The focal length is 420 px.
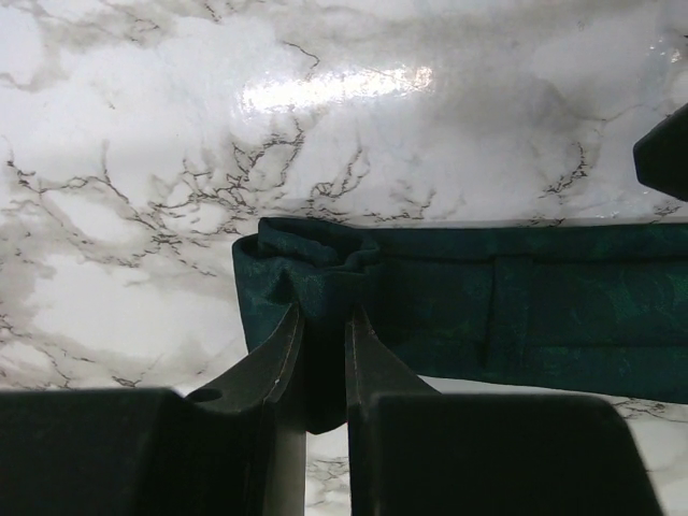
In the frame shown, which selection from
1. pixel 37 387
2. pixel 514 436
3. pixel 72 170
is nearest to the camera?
pixel 514 436

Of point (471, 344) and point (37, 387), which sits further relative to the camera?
point (37, 387)

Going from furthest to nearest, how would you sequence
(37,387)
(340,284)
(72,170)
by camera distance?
(37,387) > (72,170) > (340,284)

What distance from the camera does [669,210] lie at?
144mm

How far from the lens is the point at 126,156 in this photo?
7.23 inches

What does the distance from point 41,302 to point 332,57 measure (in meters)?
0.198

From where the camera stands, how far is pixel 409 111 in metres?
0.152

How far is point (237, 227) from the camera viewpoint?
18.2cm

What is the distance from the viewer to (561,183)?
0.487ft

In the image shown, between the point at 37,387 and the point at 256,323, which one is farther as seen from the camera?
the point at 37,387

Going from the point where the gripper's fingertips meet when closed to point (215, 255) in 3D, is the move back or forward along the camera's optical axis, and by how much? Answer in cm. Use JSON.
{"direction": "forward", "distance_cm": 4.0}

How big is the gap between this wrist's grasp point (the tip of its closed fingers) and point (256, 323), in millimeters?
31

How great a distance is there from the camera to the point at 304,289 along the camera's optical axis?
12.9cm

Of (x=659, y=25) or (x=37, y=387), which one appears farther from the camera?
(x=37, y=387)

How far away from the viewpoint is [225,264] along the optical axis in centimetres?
19.0

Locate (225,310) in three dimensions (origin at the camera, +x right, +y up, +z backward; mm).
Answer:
(-57, -22, -198)

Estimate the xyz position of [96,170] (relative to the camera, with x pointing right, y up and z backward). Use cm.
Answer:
(-11.4, 4.2, -18.9)

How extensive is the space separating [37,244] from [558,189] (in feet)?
0.792

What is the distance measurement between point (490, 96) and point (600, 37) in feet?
0.119

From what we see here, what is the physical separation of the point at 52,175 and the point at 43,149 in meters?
0.012

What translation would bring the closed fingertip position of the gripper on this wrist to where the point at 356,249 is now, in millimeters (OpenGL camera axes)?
(10, 24, -12)

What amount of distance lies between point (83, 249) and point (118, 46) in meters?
0.097

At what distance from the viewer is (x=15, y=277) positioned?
0.727 ft

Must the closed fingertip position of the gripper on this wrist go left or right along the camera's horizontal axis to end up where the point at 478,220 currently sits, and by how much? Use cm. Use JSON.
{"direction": "right", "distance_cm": 5.6}

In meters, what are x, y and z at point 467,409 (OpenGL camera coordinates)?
(0.010, -0.012, -0.033)

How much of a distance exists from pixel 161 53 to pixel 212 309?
0.363 ft

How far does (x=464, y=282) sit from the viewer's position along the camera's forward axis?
15.8 cm
